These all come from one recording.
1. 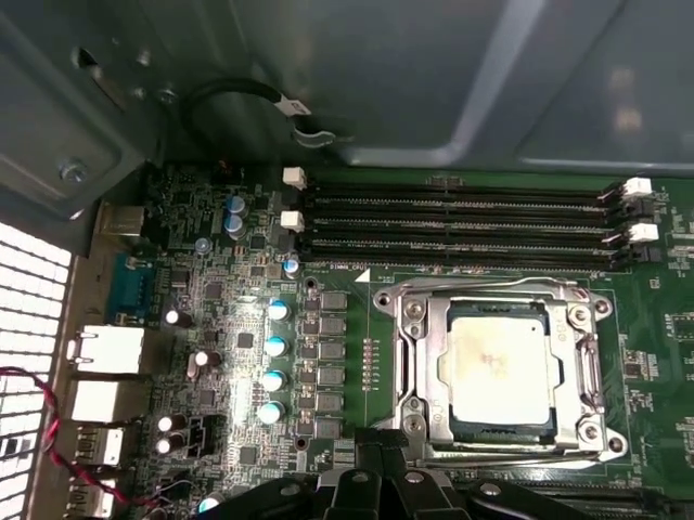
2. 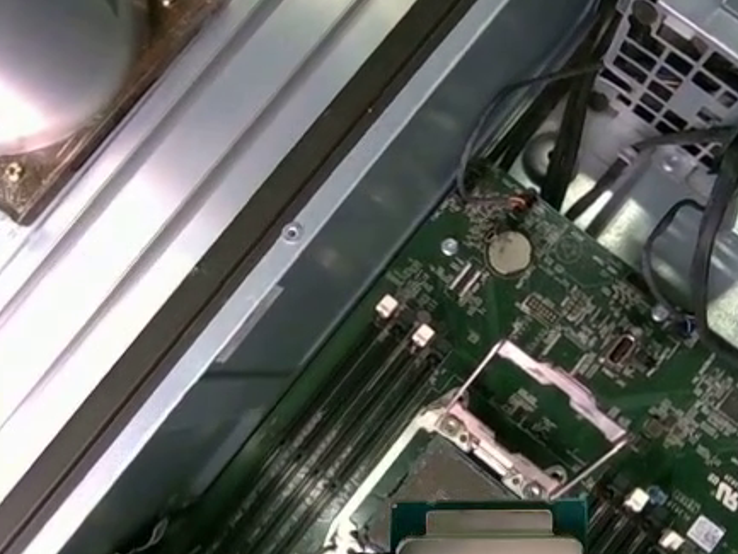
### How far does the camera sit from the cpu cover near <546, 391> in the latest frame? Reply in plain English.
298 mm from the camera.

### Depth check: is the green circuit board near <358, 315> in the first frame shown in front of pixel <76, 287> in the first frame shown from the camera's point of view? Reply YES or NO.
NO

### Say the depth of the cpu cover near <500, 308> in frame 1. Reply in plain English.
I'd say 182 mm.

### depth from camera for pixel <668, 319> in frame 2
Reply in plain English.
I'd say 294 mm.

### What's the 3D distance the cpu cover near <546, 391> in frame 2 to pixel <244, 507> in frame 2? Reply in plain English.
It comes to 146 mm.

